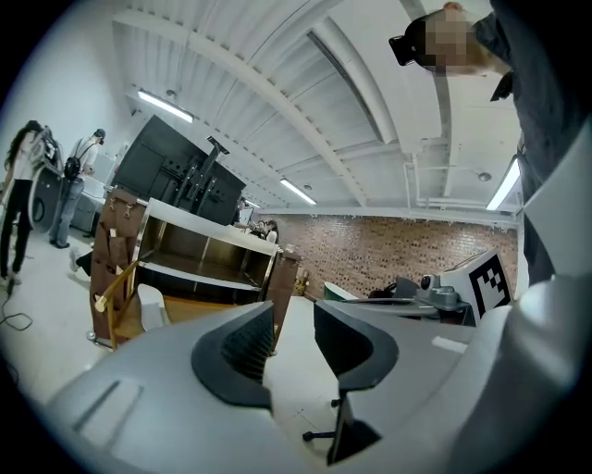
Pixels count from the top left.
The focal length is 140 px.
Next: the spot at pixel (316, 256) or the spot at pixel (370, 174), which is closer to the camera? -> the spot at pixel (370, 174)
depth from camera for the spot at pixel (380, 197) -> 303 centimetres
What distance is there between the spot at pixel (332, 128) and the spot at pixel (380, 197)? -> 210 centimetres
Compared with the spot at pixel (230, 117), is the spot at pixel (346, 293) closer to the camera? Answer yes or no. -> no
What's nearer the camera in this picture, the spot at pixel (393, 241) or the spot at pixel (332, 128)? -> the spot at pixel (332, 128)
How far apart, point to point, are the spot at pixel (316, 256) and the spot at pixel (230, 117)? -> 384 centimetres
